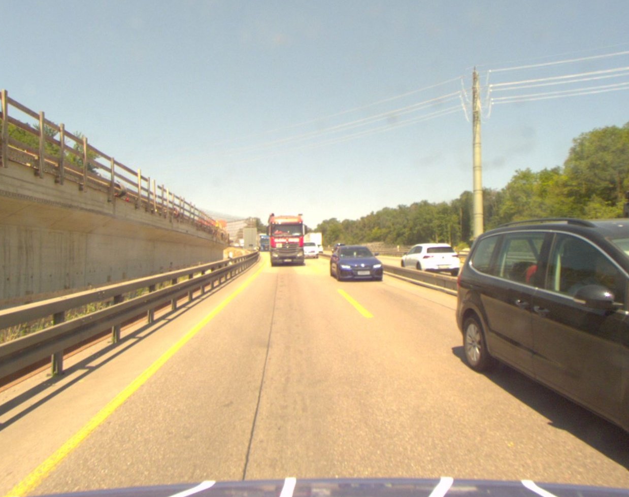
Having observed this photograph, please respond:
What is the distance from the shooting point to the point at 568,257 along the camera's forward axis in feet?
13.8

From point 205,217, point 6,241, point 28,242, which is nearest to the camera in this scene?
point 6,241

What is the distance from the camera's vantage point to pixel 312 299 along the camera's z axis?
13846 mm

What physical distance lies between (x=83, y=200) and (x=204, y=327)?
7.79 m

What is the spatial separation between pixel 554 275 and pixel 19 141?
1133cm

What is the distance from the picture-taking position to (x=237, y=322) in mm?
10151

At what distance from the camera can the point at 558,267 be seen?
4.17m

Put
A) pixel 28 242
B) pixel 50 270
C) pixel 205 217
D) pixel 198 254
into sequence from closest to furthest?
pixel 28 242, pixel 50 270, pixel 205 217, pixel 198 254

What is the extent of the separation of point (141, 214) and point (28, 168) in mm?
9310

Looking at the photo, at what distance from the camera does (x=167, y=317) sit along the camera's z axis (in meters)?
11.0

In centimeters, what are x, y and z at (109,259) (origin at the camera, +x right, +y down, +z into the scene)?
(-890, 49, 1936)

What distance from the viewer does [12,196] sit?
1048 centimetres

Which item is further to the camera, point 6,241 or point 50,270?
point 50,270

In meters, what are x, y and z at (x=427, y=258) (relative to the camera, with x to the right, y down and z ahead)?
(4.64, 0.41, 19.82)

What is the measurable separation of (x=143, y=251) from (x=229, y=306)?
536 inches

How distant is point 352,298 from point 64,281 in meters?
9.73

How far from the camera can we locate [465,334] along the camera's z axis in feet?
18.4

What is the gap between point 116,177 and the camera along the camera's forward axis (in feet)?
56.1

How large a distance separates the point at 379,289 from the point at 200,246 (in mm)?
31840

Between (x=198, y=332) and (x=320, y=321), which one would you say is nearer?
(x=198, y=332)

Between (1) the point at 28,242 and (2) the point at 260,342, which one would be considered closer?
(2) the point at 260,342

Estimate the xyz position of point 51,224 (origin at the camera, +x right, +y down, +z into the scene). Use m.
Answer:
(-8.04, -0.72, 13.51)

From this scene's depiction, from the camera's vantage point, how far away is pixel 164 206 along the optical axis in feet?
79.3
